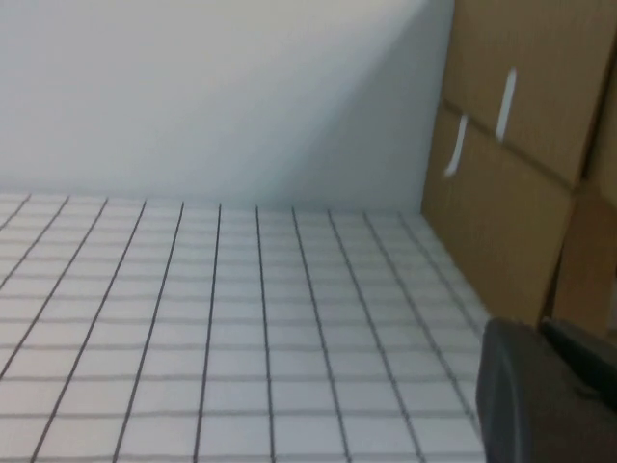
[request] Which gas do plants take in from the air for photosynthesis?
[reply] Carbon dioxide
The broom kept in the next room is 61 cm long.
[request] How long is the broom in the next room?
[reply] The broom is 61 cm long.
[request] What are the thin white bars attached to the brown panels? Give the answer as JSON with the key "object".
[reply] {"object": "handles"}
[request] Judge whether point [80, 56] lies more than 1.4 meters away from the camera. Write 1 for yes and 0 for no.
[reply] 0
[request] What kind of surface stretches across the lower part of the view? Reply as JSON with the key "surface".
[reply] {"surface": "white tiles with dark grout lines"}
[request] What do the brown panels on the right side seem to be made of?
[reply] Wood or wood-look board
